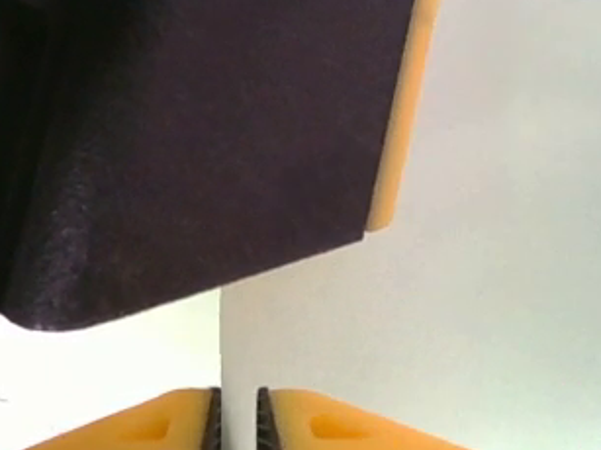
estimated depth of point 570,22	5.8 inches
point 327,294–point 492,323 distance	1.2 inches
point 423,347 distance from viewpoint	6.0 inches
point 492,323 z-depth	6.0 inches
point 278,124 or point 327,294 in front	point 278,124
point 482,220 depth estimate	5.9 inches
